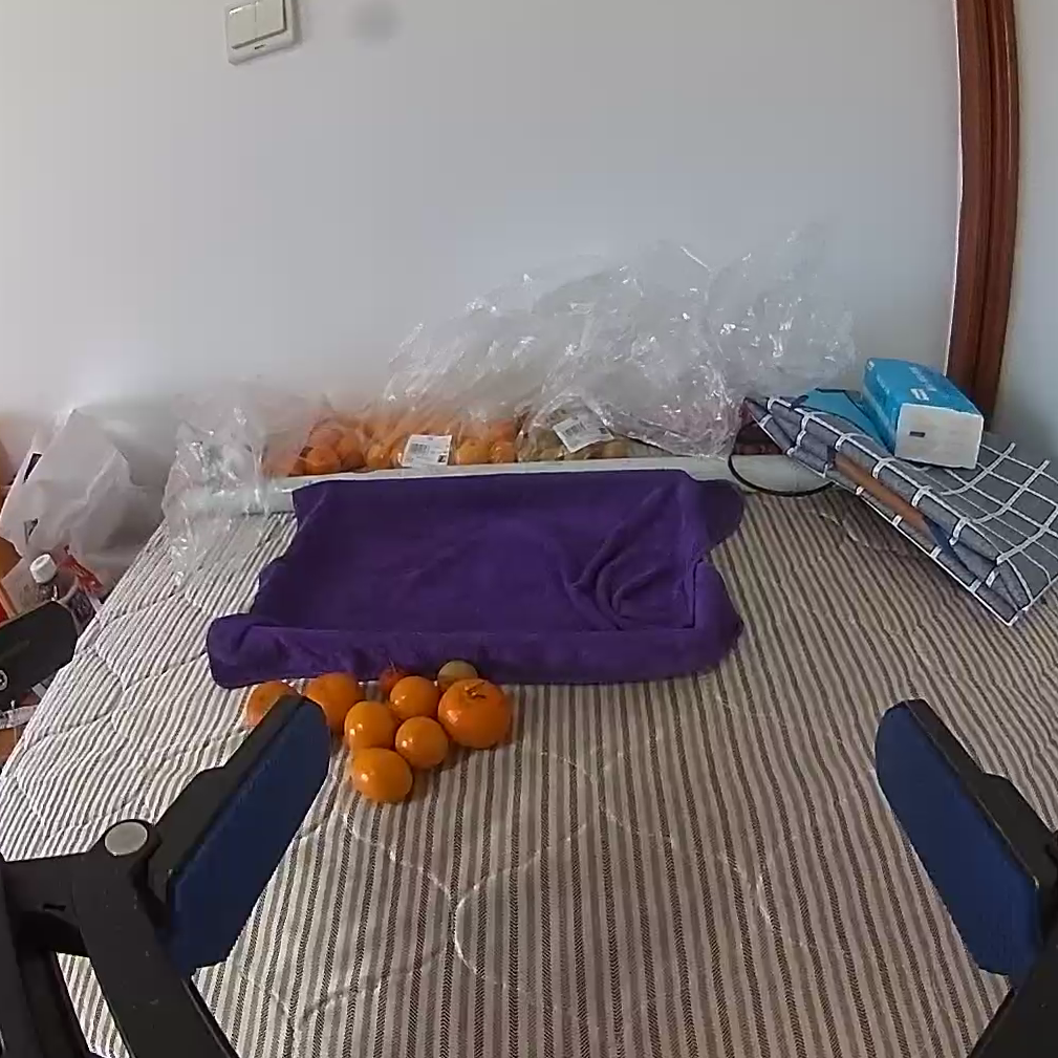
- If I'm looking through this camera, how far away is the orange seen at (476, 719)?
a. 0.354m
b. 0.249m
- a
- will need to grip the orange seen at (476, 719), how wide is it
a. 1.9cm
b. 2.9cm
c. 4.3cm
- c
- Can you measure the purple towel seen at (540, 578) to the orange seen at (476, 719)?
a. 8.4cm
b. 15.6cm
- b
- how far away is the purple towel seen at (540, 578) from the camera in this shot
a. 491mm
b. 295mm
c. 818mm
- a
